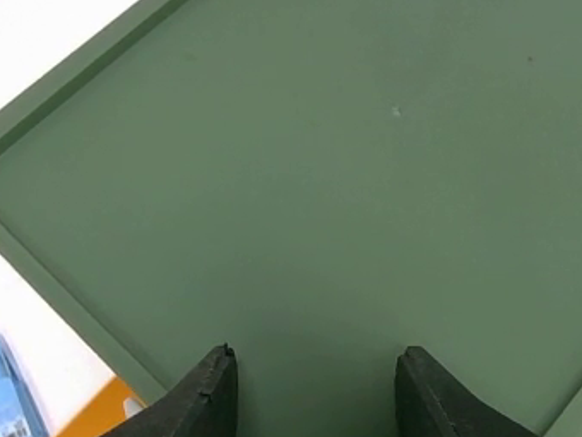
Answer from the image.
Which has the lower depth value, the surface at (190, 413) or the surface at (545, 216)? Answer in a sentence.
For the surface at (190, 413) versus the surface at (545, 216), closer to the camera is the surface at (190, 413).

When you look at this photo, can you tell me which of the two, the surface at (89, 26) or the surface at (308, 199), is positioned farther away from the camera that took it? Answer in a sentence.
Depth comparison of the surface at (89, 26) and the surface at (308, 199): the farther is the surface at (89, 26).

how far the surface at (545, 216) from the surface at (218, 155)
[cm] Answer in a sentence.
A straight line from the surface at (545, 216) to the surface at (218, 155) would be 8.5 cm long.

